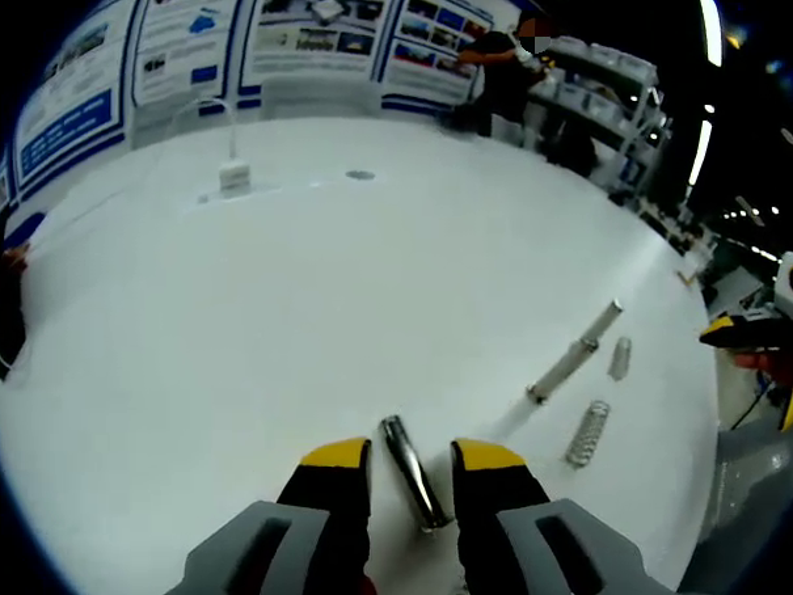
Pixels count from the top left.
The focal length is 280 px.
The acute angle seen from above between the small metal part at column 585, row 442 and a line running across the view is 45°.
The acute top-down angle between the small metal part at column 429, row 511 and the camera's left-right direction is 67°.
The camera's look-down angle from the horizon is 43°.
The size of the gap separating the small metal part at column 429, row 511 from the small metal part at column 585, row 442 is 8.6 cm.
